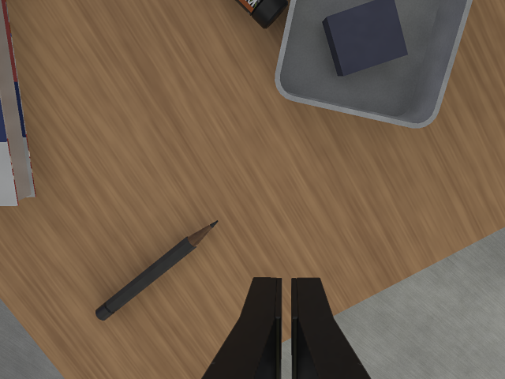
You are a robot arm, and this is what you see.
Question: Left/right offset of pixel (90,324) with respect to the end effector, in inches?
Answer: left 4.7 in

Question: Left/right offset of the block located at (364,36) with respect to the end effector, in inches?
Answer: right 1.5 in

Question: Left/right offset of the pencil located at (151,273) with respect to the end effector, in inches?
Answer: left 3.1 in

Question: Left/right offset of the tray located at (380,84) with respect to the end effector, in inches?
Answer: right 2.0 in

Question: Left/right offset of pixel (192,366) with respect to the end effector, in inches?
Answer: left 2.3 in

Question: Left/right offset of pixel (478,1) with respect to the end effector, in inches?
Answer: right 3.9 in

